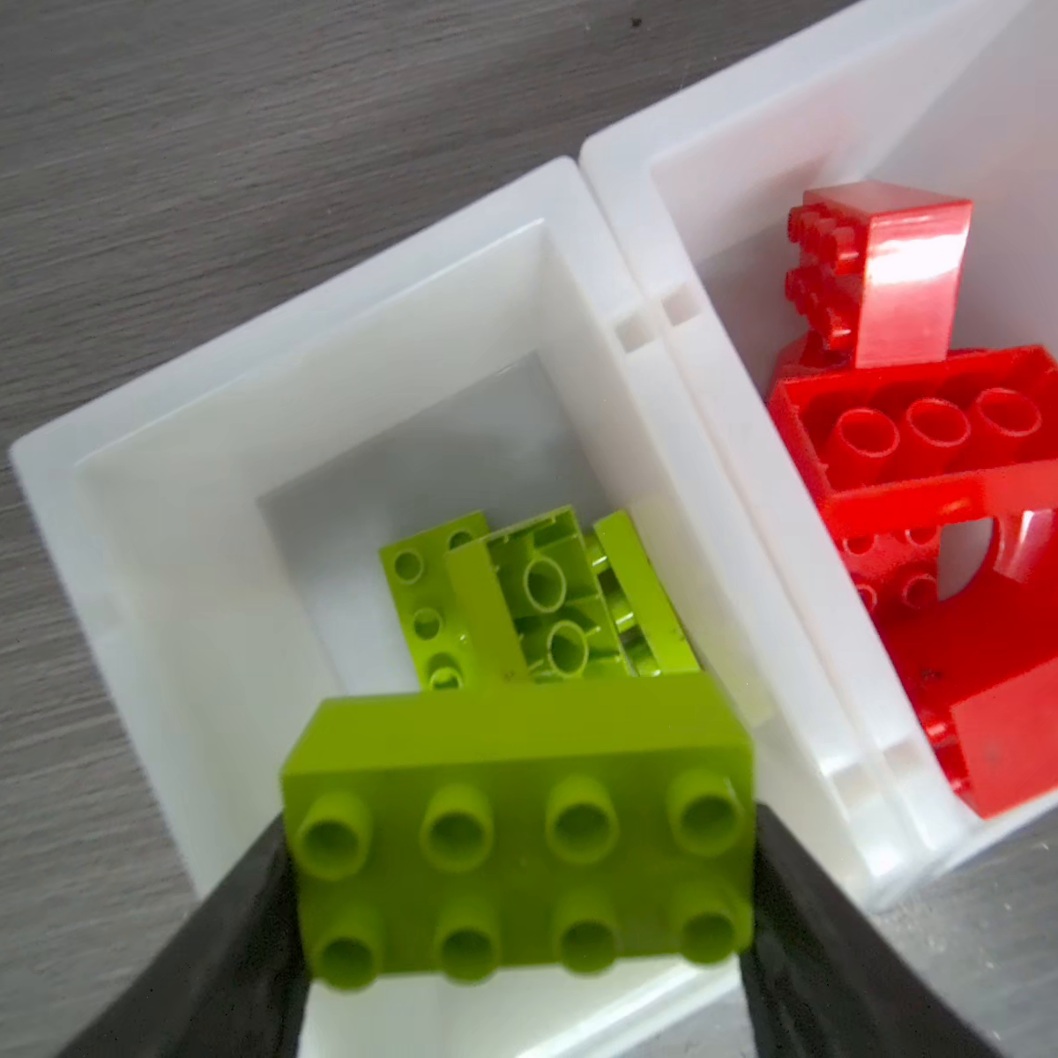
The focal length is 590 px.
Query: Compute the depth of the green brick near (513, 915) in camera coordinates.
[A] 0.078 meters
[B] 0.132 meters
[C] 0.046 meters
Result: A
Query: Longest visible extent of the green brick near (513, 915)?
[A] 0.009 meters
[B] 0.017 meters
[C] 0.031 meters
[D] 0.058 meters
Result: D
